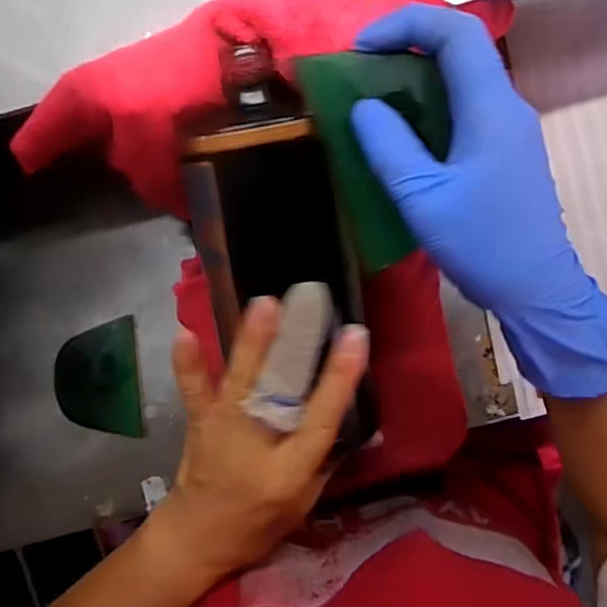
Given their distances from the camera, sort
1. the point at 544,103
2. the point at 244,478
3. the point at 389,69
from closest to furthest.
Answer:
1. the point at 389,69
2. the point at 244,478
3. the point at 544,103

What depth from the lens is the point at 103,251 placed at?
1.382 ft

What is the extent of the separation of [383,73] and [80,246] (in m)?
0.268

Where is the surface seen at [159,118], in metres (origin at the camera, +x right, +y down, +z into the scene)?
(-0.065, -0.084, 0.273)

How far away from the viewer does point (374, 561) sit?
1.001 ft

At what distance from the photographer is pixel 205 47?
268mm

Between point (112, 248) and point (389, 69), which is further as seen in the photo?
point (112, 248)

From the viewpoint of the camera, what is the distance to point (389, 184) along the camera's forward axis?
237 mm

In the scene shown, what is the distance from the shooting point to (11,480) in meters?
0.426

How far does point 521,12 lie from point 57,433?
0.431m

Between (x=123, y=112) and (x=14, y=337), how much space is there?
0.227 meters

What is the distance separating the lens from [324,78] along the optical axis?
0.251 metres

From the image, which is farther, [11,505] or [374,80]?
[11,505]

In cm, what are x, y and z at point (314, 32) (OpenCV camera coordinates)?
(0.5, -12.0, 26.6)

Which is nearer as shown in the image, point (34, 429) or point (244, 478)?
point (244, 478)

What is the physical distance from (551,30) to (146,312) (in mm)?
339

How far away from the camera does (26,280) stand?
42.6cm

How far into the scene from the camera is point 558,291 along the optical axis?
0.238 m

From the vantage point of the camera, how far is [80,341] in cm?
41.0

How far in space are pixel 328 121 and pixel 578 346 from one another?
139 millimetres

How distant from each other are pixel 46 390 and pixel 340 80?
305 millimetres

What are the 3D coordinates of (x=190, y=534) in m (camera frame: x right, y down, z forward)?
(-0.057, 0.116, 0.301)

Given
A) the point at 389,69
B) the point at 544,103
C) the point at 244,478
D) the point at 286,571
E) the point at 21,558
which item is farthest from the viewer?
the point at 21,558
